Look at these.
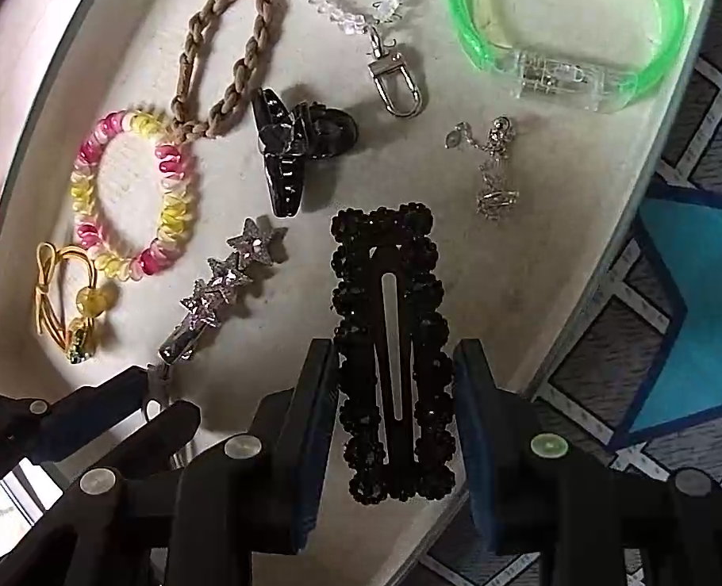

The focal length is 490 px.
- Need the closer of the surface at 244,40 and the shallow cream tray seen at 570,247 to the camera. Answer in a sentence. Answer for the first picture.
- I'd say the shallow cream tray seen at 570,247.
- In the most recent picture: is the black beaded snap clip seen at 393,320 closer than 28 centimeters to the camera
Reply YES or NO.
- YES
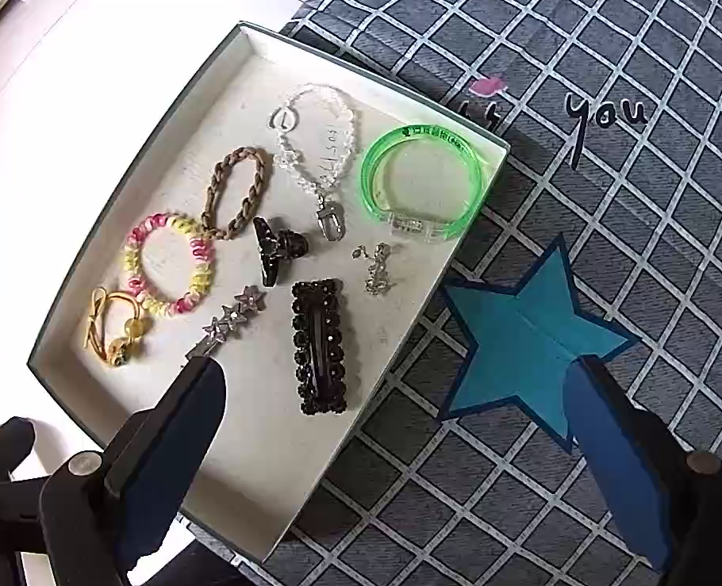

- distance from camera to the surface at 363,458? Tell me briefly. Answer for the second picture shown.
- Looks like 29 centimeters.
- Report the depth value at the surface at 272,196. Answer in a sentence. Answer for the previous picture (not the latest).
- Its depth is about 15 centimeters.
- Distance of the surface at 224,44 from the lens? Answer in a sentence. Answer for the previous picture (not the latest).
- It's about 16 centimeters away.
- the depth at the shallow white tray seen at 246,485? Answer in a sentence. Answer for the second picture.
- It's roughly 29 centimeters from the lens.
